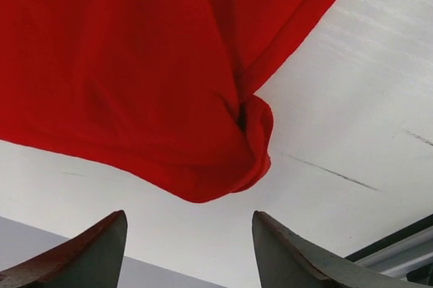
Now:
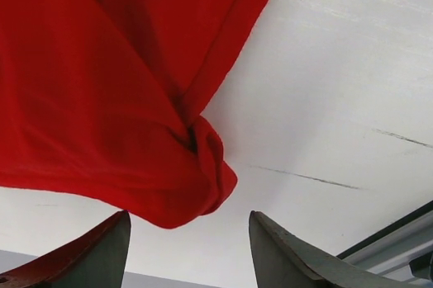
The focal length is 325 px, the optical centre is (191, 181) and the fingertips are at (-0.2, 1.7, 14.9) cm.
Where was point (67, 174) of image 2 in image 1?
[107, 141]
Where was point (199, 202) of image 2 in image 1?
[234, 179]
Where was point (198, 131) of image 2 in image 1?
[251, 109]
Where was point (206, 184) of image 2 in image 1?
[247, 160]
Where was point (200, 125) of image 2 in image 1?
[254, 103]
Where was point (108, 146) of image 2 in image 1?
[163, 112]
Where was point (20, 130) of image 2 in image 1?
[82, 87]
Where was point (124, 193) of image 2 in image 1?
[157, 167]
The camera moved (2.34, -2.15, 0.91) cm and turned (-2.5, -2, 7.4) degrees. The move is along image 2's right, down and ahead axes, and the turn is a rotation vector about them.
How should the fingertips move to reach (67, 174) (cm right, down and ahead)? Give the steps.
Same point in image 1: (107, 141)
Lens distortion: small
Corrected for the turn = (107, 141) rotated by (2.5, 2, -7.4) degrees = (113, 137)
Shift in x = 113 - 67 = 46 px
Pixels from centre = 113 - 191 = -78 px
Depth = (focal length * move right - pixels from centre * move ahead) / shift = (325 * 2.34 - (-78) * 0.91) / 46 = (760.5 - (-70.98)) / 46 = 831.48 / 46 = 18.1 cm
Right of the camera = (x - centre x) * depth / focal length = (67 - 191) * 18.1 / 325 = -6.9 cm
Down from the camera = (y - centre y) * depth / focal length = (174 - 181) * 18.1 / 325 = -0.4 cm
From the fingertips = (right, down, depth) - fingertips = (-6.9, -0.4, 18.1) - (-0.2, 1.7, 14.9) = (-6.7, -2.1, 3.2) cm
Would the fingertips close on that exact spot? no
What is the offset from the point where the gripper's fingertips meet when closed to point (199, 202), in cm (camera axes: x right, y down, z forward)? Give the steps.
Same point in image 1: (234, 179)
Lens distortion: small
Corrected for the turn = (234, 179) rotated by (2.5, 2, -7.4) degrees = (244, 158)
Shift in x = 244 - 199 = 45 px
Pixels from centre = 244 - 191 = 53 px
Depth = (focal length * move right - pixels from centre * move ahead) / shift = (325 * 2.34 - 53 * 0.91) / 45 = (760.5 - 48.23) / 45 = 712.27 / 45 = 15.8 cm
Right of the camera = (x - centre x) * depth / focal length = (199 - 191) * 15.8 / 325 = 0.4 cm
Down from the camera = (y - centre y) * depth / focal length = (202 - 181) * 15.8 / 325 = 1.0 cm
From the fingertips = (right, down, depth) - fingertips = (0.4, 1.0, 15.8) - (-0.2, 1.7, 14.9) = (0.6, -0.7, 0.9) cm
Would the fingertips close on that exact spot? maybe
